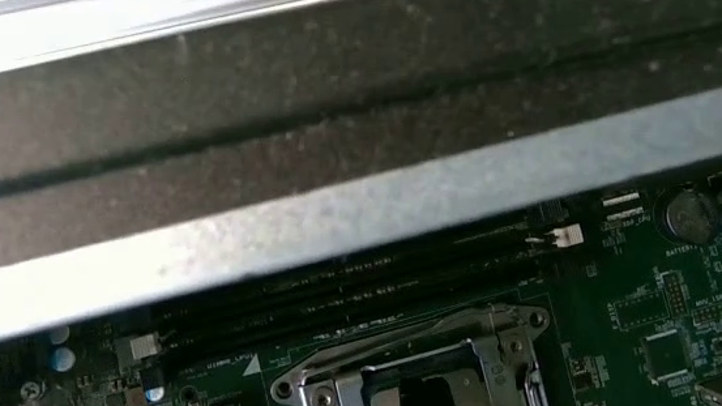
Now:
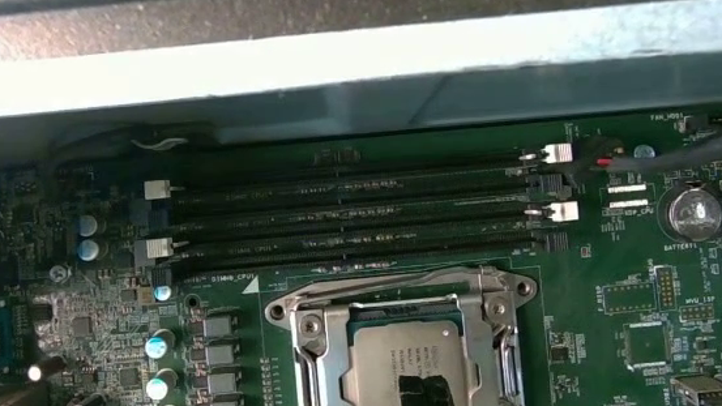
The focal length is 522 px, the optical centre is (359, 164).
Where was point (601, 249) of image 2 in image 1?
[606, 266]
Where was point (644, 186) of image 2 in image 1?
[637, 193]
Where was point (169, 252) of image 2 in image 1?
[157, 349]
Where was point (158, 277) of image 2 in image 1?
[149, 378]
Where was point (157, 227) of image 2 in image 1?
[139, 322]
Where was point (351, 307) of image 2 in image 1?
[363, 371]
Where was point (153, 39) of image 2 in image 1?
[164, 212]
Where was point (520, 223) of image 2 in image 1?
[522, 253]
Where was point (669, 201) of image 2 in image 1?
[664, 206]
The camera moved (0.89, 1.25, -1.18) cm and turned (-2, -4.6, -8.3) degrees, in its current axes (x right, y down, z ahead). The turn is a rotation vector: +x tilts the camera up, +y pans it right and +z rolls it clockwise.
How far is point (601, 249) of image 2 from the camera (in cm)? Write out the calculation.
Match in image 1: (606, 266)
Lens distortion: small
Without the rotation = (606, 266) rotated by (2, 4.6, 8.3) degrees = (640, 290)
Disparity in y = 290 − 249 = 41 px
Pixels from centre = 290 − 164 = 126 px
Depth = (focal length × move down − pixels from centre × move ahead) / disparity = (522 × 1.25 − 126 × (-1.18)) / 41 = (652.5 − (-148.68)) / 41 = 801.18 / 41 = 19.5 cm
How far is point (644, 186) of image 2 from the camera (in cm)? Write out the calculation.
Match in image 1: (637, 193)
Lens distortion: small
Without the rotation = (637, 193) rotated by (2, 4.6, 8.3) degrees = (686, 220)
Disparity in x = 686 − 644 = 42 px
Pixels from centre = 686 − 359 = 327 px
Depth = (focal length × move right − pixels from centre × move ahead) / disparity = (522 × 0.89 − 327 × (-1.18)) / 42 = (464.58 − (-385.86)) / 42 = 850.44 / 42 = 20.2 cm
